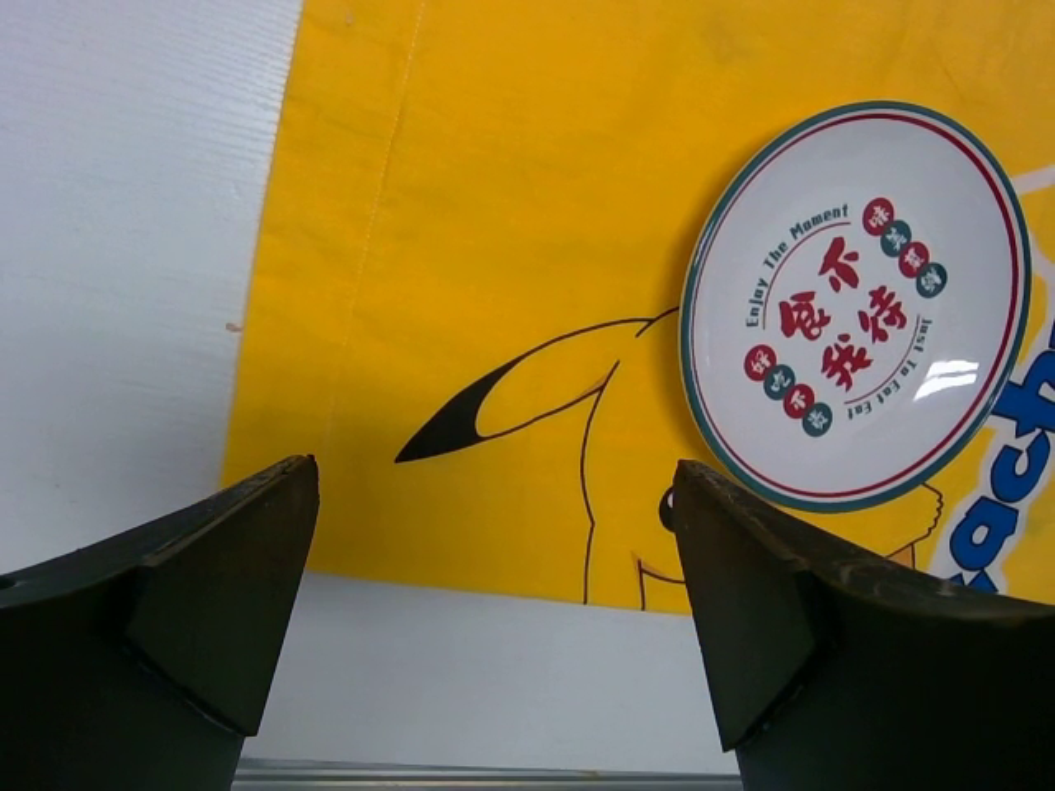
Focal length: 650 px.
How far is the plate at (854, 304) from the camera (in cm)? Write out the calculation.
Real size ~ 19.9 cm
Edges: (811, 509), (898, 103)
Size in pixels = sqrt((898 - 811)**2 + (509 - 103)**2) = 415 px
Distance from the camera = focal length * real size / size in pixels = 650 * 19.9 / 415 = 31.2 cm
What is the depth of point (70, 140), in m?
0.242
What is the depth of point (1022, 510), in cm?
39.1
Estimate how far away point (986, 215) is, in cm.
32.5
